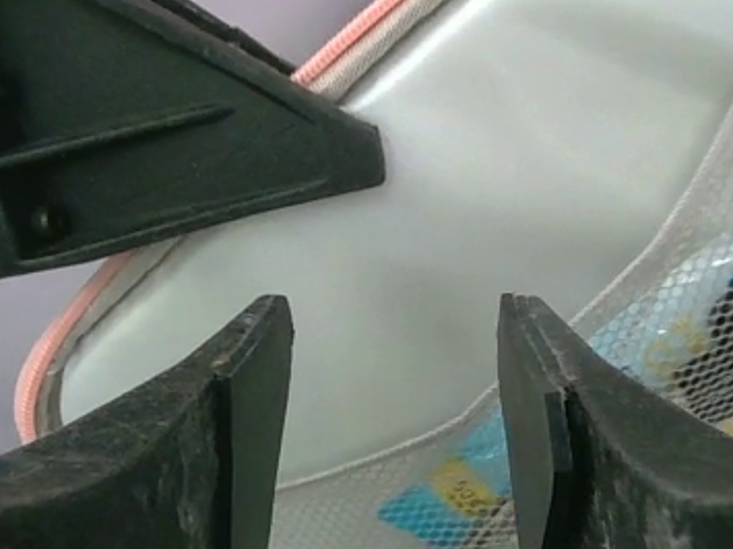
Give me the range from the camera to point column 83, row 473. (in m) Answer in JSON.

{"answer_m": 0.074}

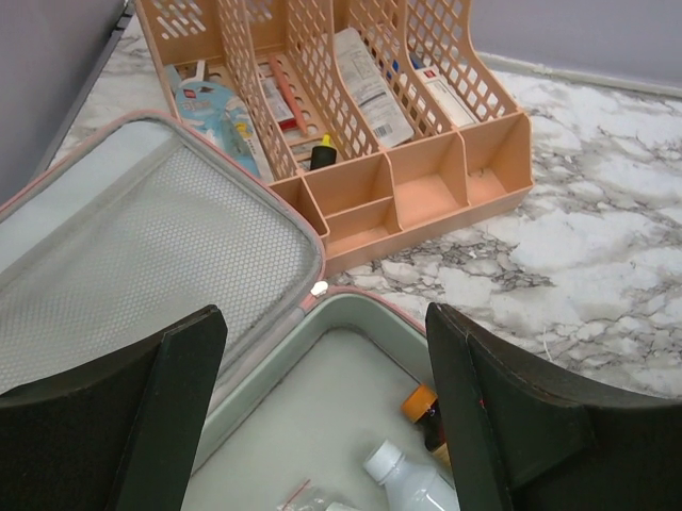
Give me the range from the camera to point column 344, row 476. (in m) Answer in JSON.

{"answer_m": 0.327}

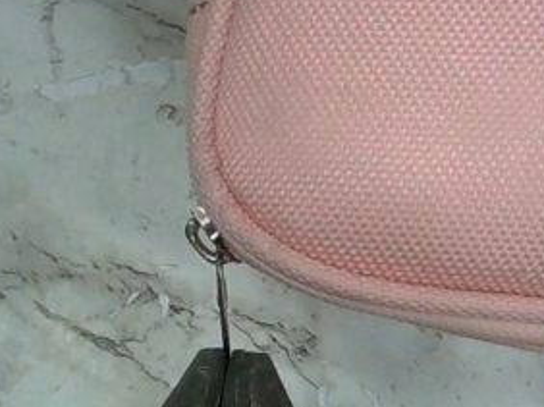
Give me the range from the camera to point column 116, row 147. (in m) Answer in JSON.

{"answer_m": 0.233}

